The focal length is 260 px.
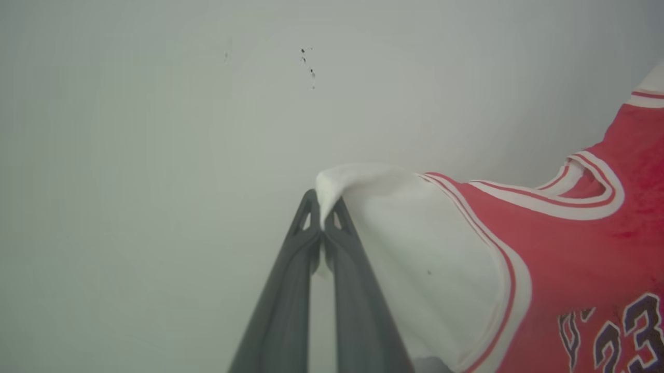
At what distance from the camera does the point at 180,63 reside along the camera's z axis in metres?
0.37

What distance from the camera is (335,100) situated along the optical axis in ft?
1.47

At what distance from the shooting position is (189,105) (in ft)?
1.22
